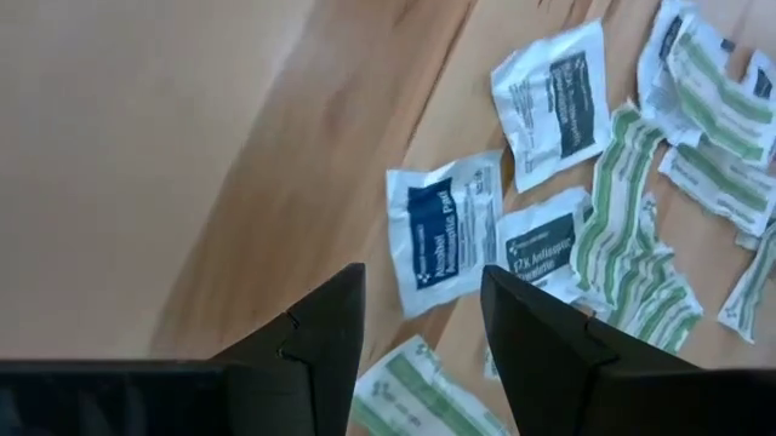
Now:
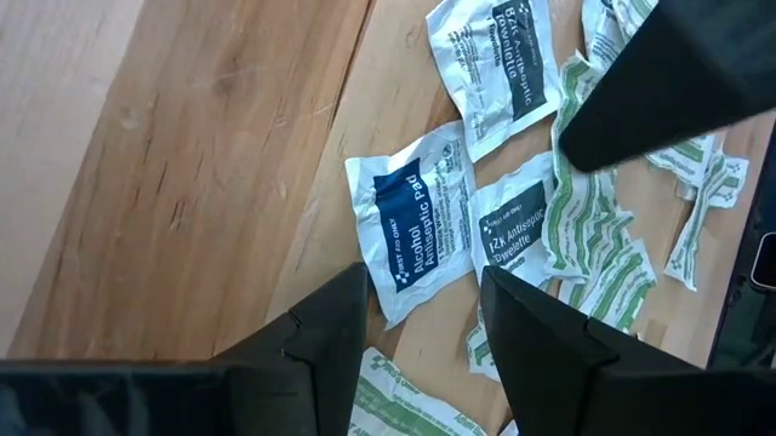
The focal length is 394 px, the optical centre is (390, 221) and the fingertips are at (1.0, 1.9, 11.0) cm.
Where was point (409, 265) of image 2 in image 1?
[431, 268]
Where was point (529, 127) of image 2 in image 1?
[574, 165]
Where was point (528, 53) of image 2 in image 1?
[580, 101]
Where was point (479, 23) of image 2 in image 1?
[536, 78]
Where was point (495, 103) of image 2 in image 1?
[545, 144]
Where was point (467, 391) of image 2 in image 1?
[493, 392]
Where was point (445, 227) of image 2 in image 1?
[469, 240]
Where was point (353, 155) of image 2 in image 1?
[394, 168]
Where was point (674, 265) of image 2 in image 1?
[728, 313]
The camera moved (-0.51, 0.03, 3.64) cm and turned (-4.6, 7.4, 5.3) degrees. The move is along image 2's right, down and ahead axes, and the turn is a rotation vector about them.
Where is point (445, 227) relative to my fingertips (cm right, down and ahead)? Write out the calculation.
In image 1: (469, 240)
Lens distortion: small
Without the rotation = (469, 240) rotated by (4.6, -7.4, -5.3) degrees = (417, 203)
Shift in x = 417 - 445 = -28 px
Pixels from centre = 417 - 390 = 27 px
Depth = (focal length * move right - pixels from centre * move ahead) / shift = (394 * (-0.51) - 27 * 3.64) / (-28) = (-200.94 - 98.28) / (-28) = -299.22 / (-28) = 10.7 cm
Right of the camera = (x - centre x) * depth / focal length = (445 - 390) * 10.7 / 394 = 1.5 cm
Down from the camera = (y - centre y) * depth / focal length = (227 - 221) * 10.7 / 394 = 0.2 cm
Offset = (right, down, depth) - fingertips = (1.5, 0.2, 10.7) - (1.0, 1.9, 11.0) = (0.5, -1.7, -0.3) cm
Between the fingers? maybe
